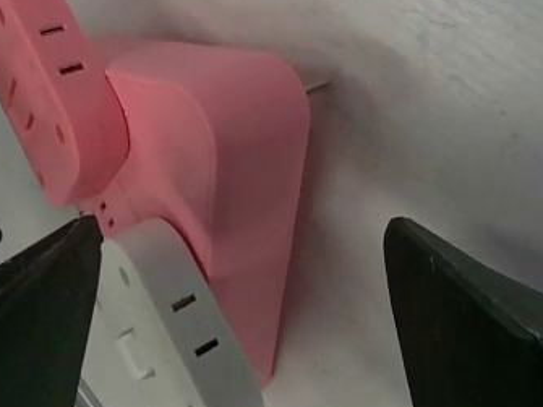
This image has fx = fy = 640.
Would the gripper fingertips be able to reach the white plug at (187, 360) by moving at most 5cm in a straight line? True or false?
true
Assuming the white plug at (187, 360) stays put, should the pink plug at (179, 133) be carried down or up in the picture to reach it?
down
Determine whether the gripper lies to the right or left of the pink plug at (179, 133) in image coordinates.
right
